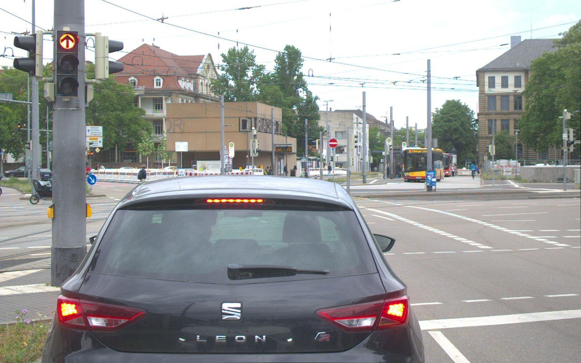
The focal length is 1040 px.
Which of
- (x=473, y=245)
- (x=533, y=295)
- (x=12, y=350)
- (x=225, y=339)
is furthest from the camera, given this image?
(x=473, y=245)

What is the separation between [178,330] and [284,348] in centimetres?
44

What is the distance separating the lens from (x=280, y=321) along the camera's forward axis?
4.19m

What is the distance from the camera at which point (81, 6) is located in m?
12.9

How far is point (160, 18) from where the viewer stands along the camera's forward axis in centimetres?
2727

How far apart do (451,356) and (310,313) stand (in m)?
4.38

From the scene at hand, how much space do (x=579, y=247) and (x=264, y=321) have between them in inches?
706

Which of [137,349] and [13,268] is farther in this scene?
[13,268]

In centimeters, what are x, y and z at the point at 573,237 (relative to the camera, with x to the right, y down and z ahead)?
(653, 135, 2380)

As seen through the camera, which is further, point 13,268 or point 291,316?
point 13,268

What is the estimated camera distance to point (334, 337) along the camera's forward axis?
14.0 feet

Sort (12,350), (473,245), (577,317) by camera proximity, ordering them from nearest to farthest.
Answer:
(12,350), (577,317), (473,245)

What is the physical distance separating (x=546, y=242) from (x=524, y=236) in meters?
1.68

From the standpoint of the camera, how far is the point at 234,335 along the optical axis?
13.9 ft

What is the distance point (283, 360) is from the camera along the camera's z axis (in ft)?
13.8

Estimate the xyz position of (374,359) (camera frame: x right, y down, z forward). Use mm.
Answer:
(358, 751, 4321)

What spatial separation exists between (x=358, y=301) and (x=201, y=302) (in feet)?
2.16

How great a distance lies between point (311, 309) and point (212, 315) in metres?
0.41

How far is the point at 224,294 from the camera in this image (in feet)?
13.7

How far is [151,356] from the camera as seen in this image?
422cm

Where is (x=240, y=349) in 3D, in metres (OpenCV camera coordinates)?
(-0.19, 0.68, 4.16)

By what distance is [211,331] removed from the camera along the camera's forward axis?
418 centimetres

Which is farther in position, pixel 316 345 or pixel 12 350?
pixel 12 350
